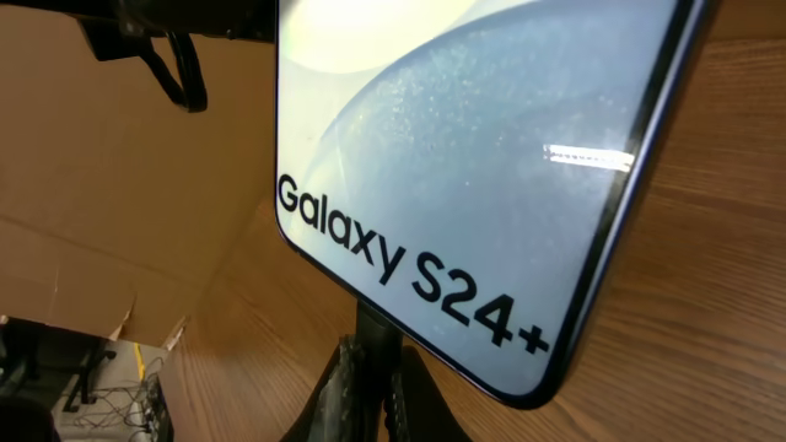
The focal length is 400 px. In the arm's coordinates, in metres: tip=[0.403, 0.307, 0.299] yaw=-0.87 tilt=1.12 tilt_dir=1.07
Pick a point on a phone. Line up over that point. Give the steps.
Phone: at (473, 109)
Going straight down, the gripper lands at: (628, 437)
Gap right in the image ≈ 0.045 m, after correcting for the viewing angle (in raw pixels, the point is left of the landing spot)
Gap up in the image ≈ 0.019 m
Image right, in the arm's axes = (cos(yaw), sin(yaw)) = (cos(-0.87), sin(-0.87)) = (0.645, -0.764)
Image up, in the arm's axes = (-sin(yaw), cos(yaw)) = (0.764, 0.645)
Move = gap right × image right + gap up × image up = 0.045 × (0.645, -0.764) + 0.019 × (0.764, 0.645) = (0.044, -0.022) m
Goal = tip + move = (0.403, 0.307) + (0.044, -0.022) = (0.447, 0.285) m
Length of the move = √(0.044² + (-0.022)²) = 0.049 m
Lined up before the move (within 0.02 m)? 0.049 ≥ 0.02, so no
